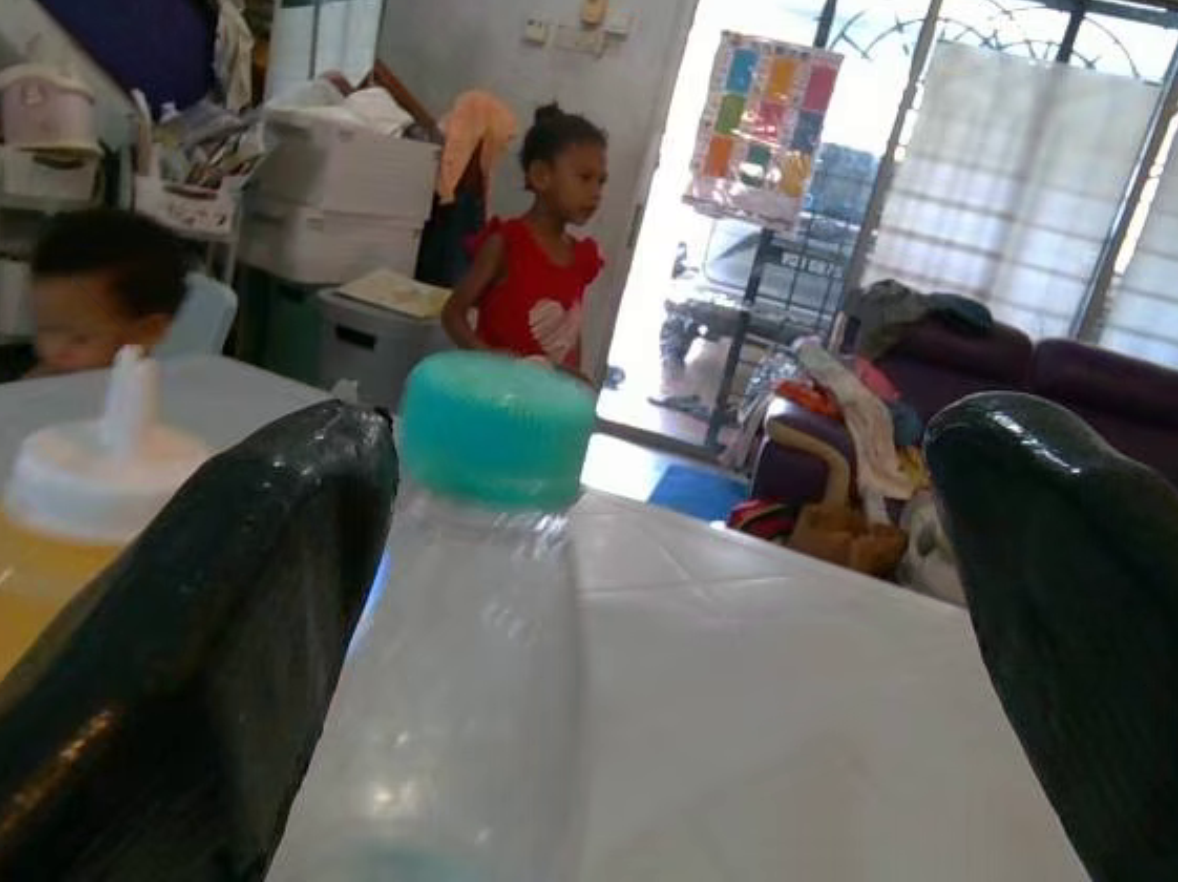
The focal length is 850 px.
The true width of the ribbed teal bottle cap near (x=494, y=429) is 2.8 centimeters.
